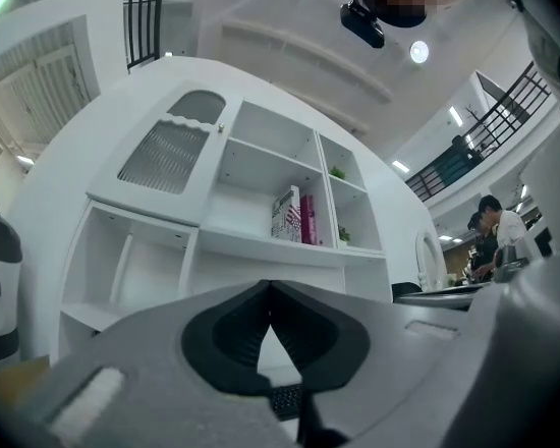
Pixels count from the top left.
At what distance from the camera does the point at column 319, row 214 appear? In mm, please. approximately 574 millimeters
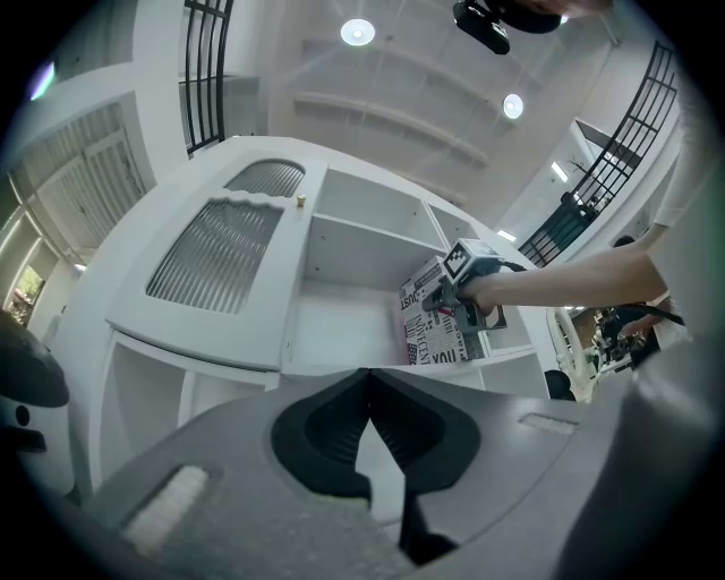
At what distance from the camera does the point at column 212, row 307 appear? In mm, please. approximately 186 millimeters
